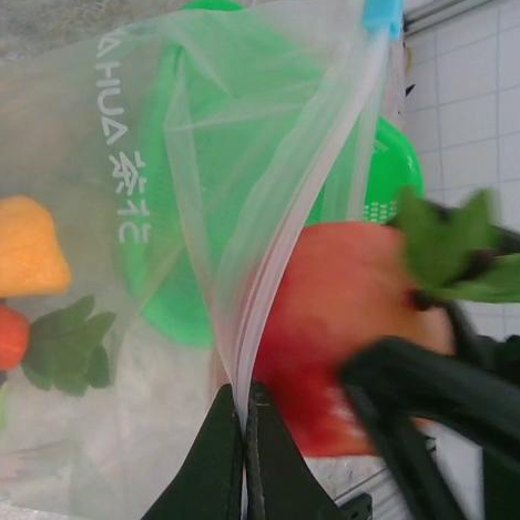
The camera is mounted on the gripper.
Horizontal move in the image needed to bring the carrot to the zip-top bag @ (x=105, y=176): right.
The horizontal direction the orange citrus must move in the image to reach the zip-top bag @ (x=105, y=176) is right.
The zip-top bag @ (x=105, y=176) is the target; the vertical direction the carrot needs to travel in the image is up.
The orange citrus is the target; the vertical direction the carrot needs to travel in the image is up.
